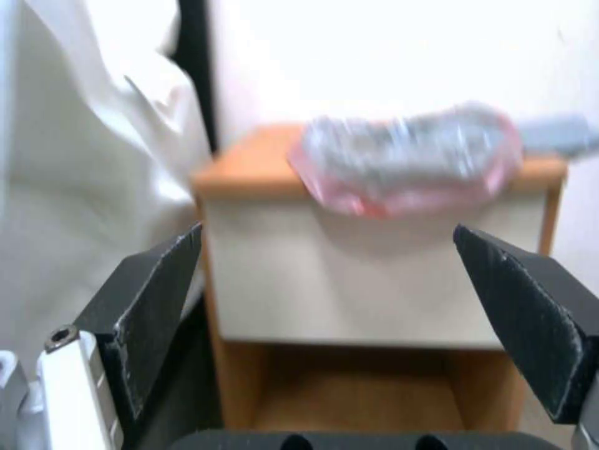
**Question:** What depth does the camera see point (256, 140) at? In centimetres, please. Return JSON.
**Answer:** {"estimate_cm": 50.6}

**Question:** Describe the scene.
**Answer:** A blurry view shows a small wooden cabinet with a pale front panel and an open space below, set against a light wall. A shiny, crinkled package with pinkish edges lies on top, and draped whitish material hangs at the left. Dark gripper fingers show at both sides of the foreground.

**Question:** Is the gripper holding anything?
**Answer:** No, the gripper's fingers are apart with nothing held between them.

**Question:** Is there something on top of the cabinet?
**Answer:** Yes, a shiny package with pinkish edges is lying on it.

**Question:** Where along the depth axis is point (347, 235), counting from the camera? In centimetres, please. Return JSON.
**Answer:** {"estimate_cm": 32.7}

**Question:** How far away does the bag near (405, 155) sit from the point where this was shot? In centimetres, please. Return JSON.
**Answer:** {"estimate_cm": 26.5}

